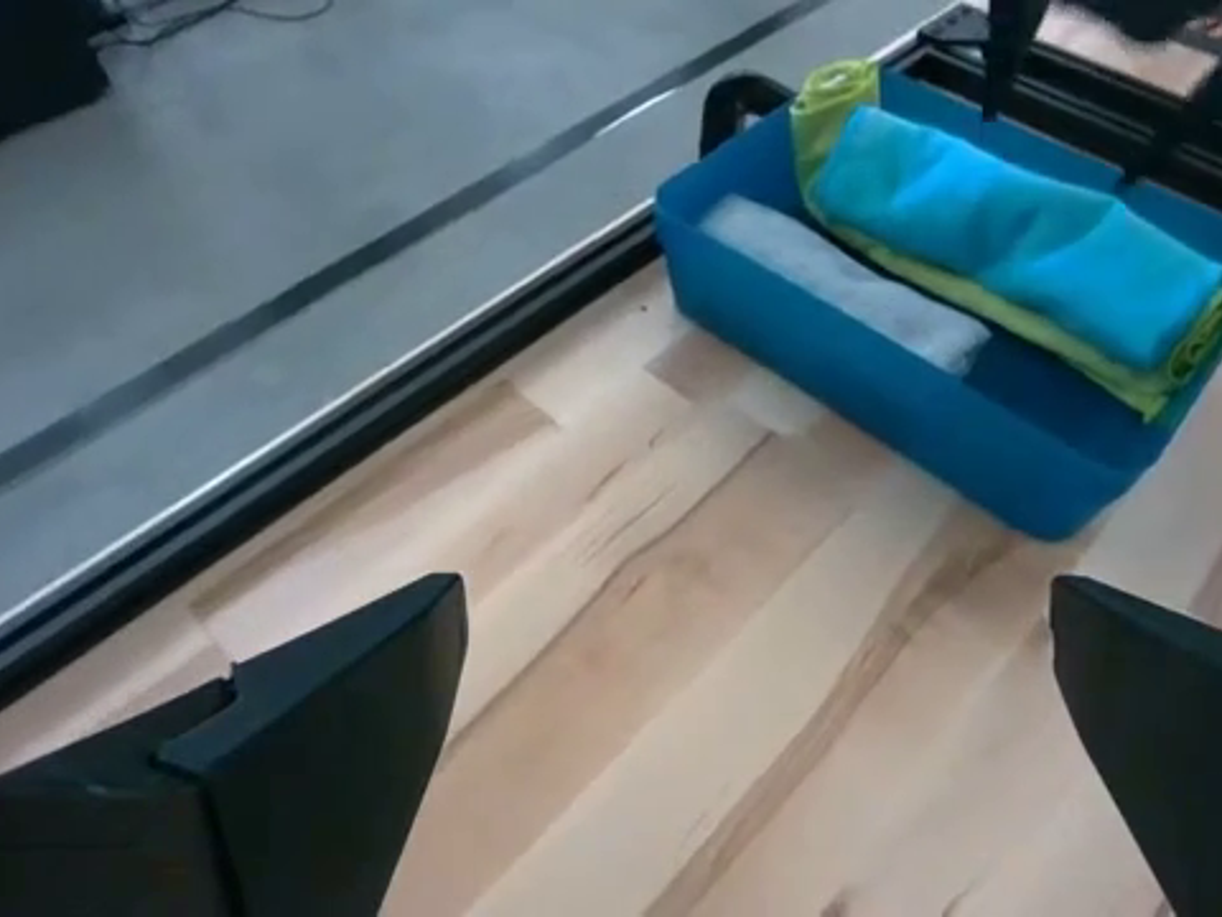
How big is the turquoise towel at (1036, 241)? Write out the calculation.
True span ≈ 19.6 cm
Endpoints: (835, 142), (1203, 323)
Apparent span = √((1203 - 835)² + (323 - 142)²) = 410 px
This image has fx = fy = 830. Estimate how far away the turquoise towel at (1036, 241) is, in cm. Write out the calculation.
Distance from the camera = focal length × true span / apparent span = 830 × 19.6 / 410 = 39.7 cm
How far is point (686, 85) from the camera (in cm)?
209.6
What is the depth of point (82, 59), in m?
2.008
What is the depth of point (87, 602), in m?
0.322
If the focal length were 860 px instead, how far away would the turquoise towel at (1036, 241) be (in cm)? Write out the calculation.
Distance from the camera = focal length × true span / apparent span = 860 × 19.6 / 410 = 41.1 cm
